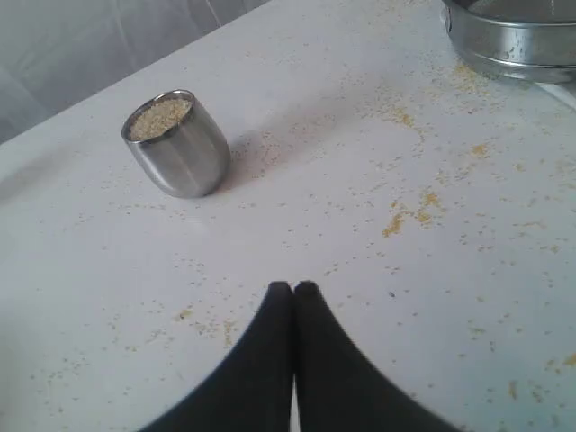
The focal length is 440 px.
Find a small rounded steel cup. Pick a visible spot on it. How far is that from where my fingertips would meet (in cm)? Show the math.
Where the fingertips would meet: at (293, 314), depth ≈ 12.0 cm
Small rounded steel cup: at (175, 148), depth ≈ 34.4 cm
Ahead = object depth − fingertip depth = 34.4 − 12.0 = 22.4 cm
Right of the fingertips ≈ -8.8 cm
Down from the fingertips ≈ -6.9 cm
Distance = √(ahead² + right² + down²) = √(22.4² + (-8.8)² + (-6.9)²) = 25.0 cm
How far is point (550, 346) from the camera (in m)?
0.21
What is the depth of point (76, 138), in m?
0.59
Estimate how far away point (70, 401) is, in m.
0.30
